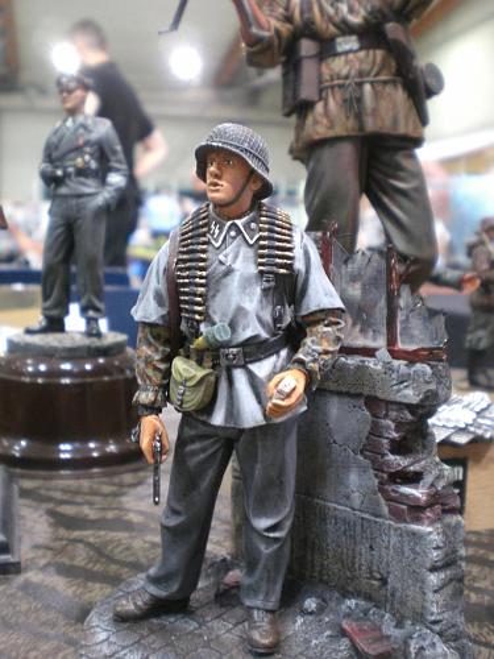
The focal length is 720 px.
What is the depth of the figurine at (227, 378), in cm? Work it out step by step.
Endpoints: (237, 122), (136, 621)
True span ≈ 11.8 cm
Span in pixels = √((237 - 136)² + (621 - 122)²) = 509 px
Distance = focal length · true span / span in pixels = 720 · 11.8 / 509 = 16.7 cm
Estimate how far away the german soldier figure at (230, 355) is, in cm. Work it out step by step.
Endpoints: (247, 126), (143, 620)
True span ≈ 11.7 cm
Span in pixels = √((247 - 143)² + (620 - 126)²) = 505 px
Distance = focal length · true span / span in pixels = 720 · 11.7 / 505 = 16.7 cm
